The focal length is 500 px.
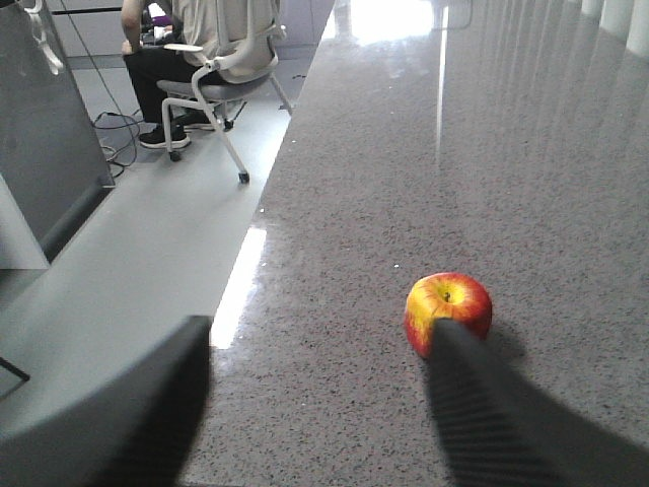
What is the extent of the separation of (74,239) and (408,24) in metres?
1.669

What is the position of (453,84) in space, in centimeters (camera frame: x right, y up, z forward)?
(25.1, 27.3, 96.2)

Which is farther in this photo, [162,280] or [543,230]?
[162,280]

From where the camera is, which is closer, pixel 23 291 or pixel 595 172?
pixel 595 172

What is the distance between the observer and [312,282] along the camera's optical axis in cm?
53.7

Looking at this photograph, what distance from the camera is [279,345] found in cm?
46.9

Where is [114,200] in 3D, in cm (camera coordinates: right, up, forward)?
(-100.8, 13.0, 243.5)

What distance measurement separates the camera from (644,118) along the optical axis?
0.781m

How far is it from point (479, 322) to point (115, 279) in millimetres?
1816

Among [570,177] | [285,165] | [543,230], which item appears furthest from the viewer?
[285,165]

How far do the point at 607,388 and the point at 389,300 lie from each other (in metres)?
0.197

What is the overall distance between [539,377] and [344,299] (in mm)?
190

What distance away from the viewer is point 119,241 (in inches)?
84.82

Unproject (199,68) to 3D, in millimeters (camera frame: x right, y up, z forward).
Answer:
(-553, 712, 2256)

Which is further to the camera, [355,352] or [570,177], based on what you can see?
[570,177]

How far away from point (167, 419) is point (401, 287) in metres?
0.443

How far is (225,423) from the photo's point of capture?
0.407 m

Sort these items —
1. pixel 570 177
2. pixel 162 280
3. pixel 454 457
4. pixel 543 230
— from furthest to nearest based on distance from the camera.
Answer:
pixel 162 280 > pixel 570 177 > pixel 543 230 > pixel 454 457

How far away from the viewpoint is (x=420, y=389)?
1.366 feet

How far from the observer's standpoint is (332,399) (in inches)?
16.37

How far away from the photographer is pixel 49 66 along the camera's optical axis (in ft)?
6.739

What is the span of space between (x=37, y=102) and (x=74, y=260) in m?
0.641

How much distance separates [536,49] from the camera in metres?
1.085
